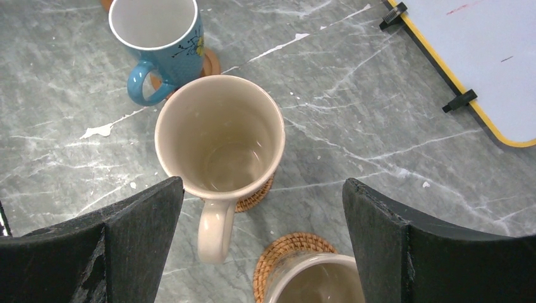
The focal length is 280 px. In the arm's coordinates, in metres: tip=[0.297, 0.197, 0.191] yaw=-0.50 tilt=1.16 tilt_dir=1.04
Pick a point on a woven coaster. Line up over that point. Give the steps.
Woven coaster: pixel (298, 241)
Spot straight below the gripper: (257, 210)
Offset right in the image ~ 0.047 m
Offset up in the image ~ -0.036 m
Image right, in the arm's axes = (cos(yaw), sin(yaw)) = (cos(-0.50), sin(-0.50)) = (0.878, -0.479)
Image up, in the arm's axes = (-sin(yaw), cos(yaw)) = (0.479, 0.878)
Move = offset right * image right + offset up * image up = 0.047 * (0.878, -0.479) + (-0.036) * (0.479, 0.878) = (0.024, -0.054) m
Target = tip + move = (0.297, 0.197) + (0.024, -0.054) = (0.321, 0.143) m
Length of the move = sqrt(0.024**2 + (-0.054)**2) = 0.059 m
Lined up to begin with (within 0.02 m)? 0.059 >= 0.02, so no
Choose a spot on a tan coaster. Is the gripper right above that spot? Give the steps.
Tan coaster: pixel (211, 63)
Spot straight below the gripper: (257, 210)
Offset right in the image ~ -0.065 m
Offset up in the image ~ 0.189 m
Image right, in the arm's axes = (cos(yaw), sin(yaw)) = (cos(-0.50), sin(-0.50)) = (0.878, -0.479)
Image up, in the arm's axes = (-sin(yaw), cos(yaw)) = (0.479, 0.878)
Move = offset right * image right + offset up * image up = -0.065 * (0.878, -0.479) + 0.189 * (0.479, 0.878) = (0.033, 0.197) m
Target = tip + move = (0.297, 0.197) + (0.033, 0.197) = (0.330, 0.394) m
Length of the move = sqrt(0.033**2 + 0.197**2) = 0.200 m
Lined up (within 0.02 m)? 0.200 >= 0.02, so no
